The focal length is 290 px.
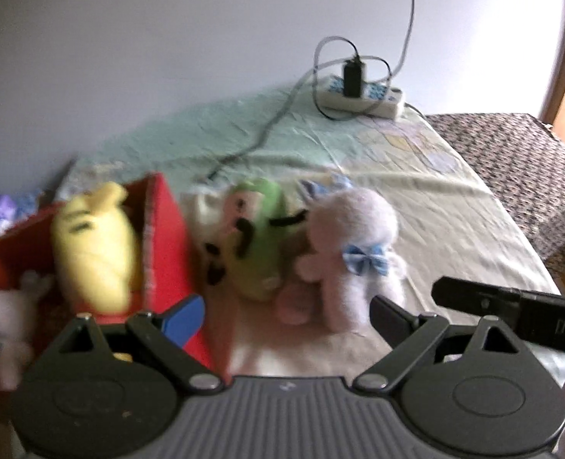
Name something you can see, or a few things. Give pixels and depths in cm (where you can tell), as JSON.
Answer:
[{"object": "yellow plush", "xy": [96, 250], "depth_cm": 15.2}, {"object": "red box", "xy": [165, 242], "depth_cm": 21.4}, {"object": "small white toy", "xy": [4, 318]}, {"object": "green plush", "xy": [257, 237], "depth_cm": 26.2}]

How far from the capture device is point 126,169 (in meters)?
0.470

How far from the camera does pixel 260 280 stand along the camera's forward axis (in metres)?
0.257

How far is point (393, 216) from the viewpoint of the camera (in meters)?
0.226

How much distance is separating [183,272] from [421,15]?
73.6 centimetres

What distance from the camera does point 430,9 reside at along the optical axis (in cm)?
47.0

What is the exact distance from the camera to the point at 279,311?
0.832ft

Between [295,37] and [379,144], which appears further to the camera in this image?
[295,37]

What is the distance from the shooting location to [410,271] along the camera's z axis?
291 millimetres

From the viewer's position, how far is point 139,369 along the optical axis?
0.061 meters

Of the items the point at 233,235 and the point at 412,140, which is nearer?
the point at 233,235

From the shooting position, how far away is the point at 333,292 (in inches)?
8.68

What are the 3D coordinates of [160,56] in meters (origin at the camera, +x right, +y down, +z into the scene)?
(-0.251, -0.350, 0.466)

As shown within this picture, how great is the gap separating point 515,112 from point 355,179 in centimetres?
95.3

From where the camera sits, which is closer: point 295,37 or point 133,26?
point 133,26

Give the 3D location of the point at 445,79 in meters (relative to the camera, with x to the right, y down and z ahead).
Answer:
(0.460, -0.428, 0.636)

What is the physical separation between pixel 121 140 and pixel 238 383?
647mm

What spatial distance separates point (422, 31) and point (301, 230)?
631mm
